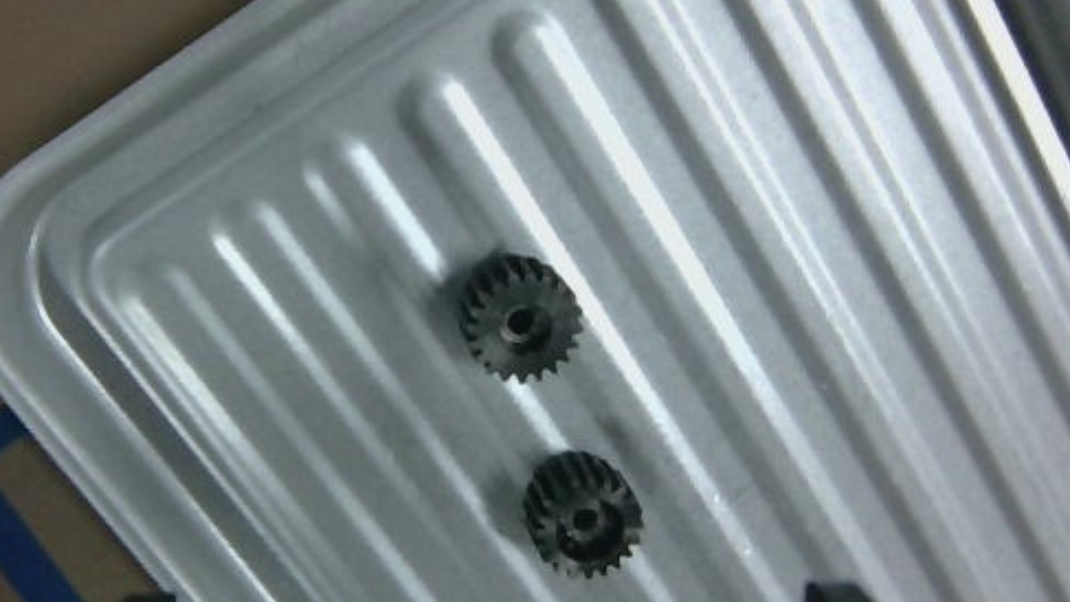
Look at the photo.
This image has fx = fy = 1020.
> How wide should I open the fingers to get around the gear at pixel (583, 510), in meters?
0.021
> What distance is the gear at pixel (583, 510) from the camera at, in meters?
0.196
